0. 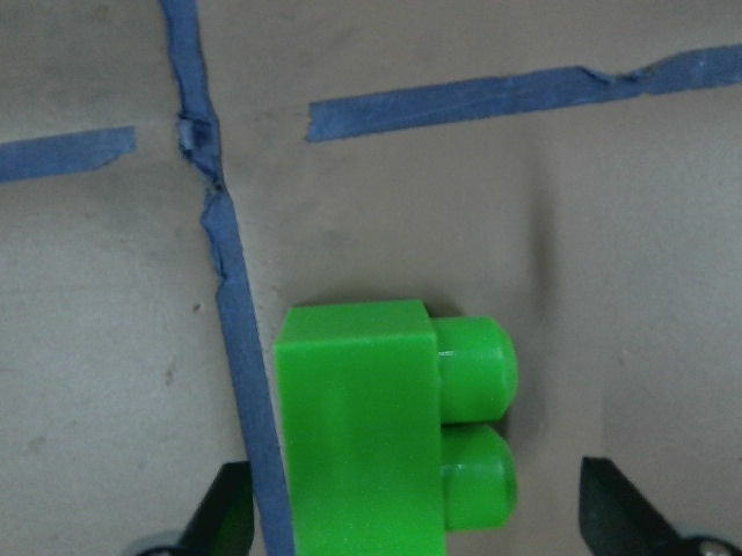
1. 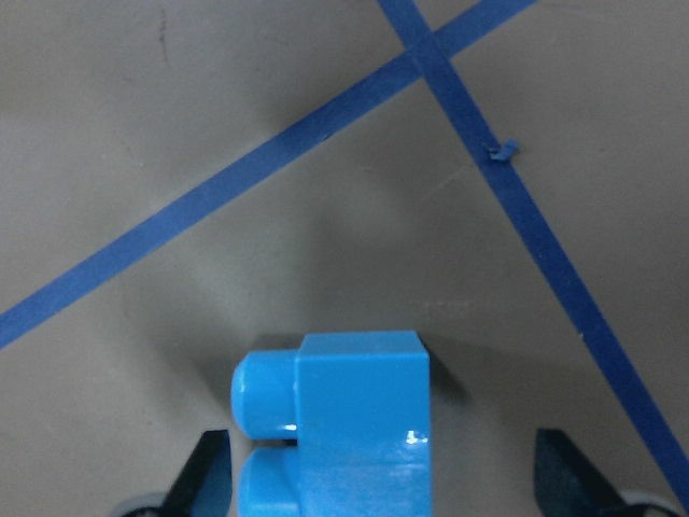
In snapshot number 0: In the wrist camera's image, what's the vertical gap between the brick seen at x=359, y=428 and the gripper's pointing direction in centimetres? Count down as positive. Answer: -2.6
